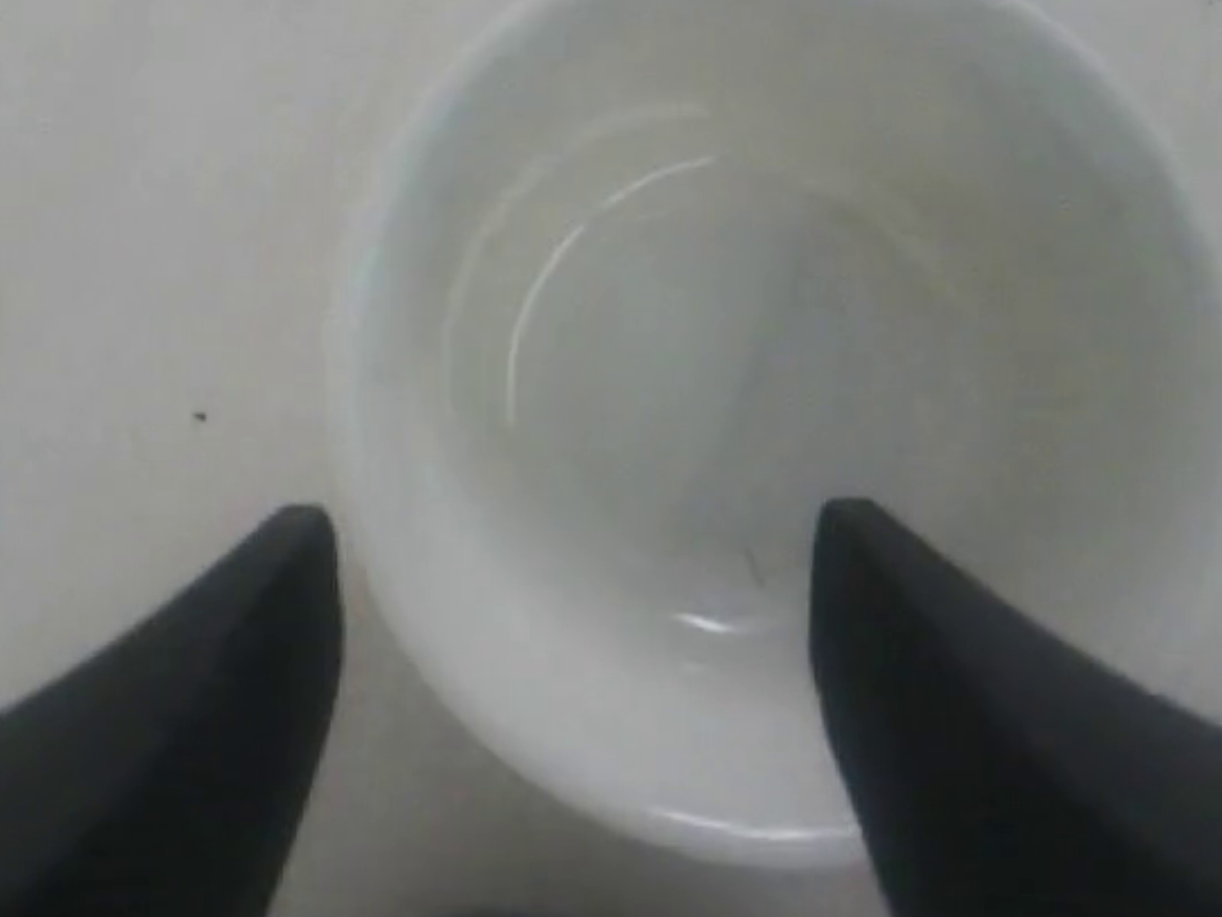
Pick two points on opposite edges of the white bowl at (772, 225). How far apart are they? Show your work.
True size ~ 16.7 cm
Edges: (394, 627), (1144, 127)
Apparent size = sqrt((1144 - 394)**2 + (627 - 127)**2) = 901 px
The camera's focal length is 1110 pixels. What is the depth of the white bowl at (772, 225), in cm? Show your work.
Depth = focal length * true size / apparent size = 1110 * 16.7 / 901 = 20.6 cm
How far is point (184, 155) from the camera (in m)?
0.204
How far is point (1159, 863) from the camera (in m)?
0.065
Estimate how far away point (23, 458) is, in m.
0.198
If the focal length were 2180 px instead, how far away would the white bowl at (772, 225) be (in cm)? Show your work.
Depth = focal length * true size / apparent size = 2180 * 16.7 / 901 = 40.4 cm
